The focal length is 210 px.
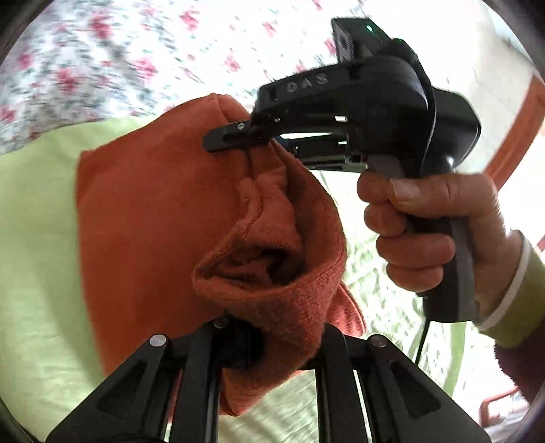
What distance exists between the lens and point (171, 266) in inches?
4.83

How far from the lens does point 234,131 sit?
0.112 meters

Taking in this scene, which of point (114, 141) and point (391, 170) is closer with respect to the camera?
point (391, 170)

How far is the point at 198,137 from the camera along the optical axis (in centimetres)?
14.2

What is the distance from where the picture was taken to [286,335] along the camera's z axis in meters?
0.067

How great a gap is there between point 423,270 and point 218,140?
13.7 cm

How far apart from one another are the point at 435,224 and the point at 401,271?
1.21 inches

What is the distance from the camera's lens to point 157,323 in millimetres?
116

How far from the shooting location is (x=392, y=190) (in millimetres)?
82

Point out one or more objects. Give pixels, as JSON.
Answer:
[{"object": "light green sheet", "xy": [37, 238]}, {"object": "orange knitted garment", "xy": [163, 218]}]

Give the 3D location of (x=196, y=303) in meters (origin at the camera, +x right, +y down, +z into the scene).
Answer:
(-0.046, 0.048, 0.121)

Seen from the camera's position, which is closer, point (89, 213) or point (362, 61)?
point (362, 61)

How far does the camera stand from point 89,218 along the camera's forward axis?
0.130 metres

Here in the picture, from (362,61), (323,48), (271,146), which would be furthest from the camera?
(323,48)

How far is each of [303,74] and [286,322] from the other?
0.306 ft

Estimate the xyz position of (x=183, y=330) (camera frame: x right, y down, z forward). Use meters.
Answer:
(-0.056, 0.067, 0.116)

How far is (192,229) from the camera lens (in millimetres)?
125

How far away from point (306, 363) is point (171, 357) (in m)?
0.051
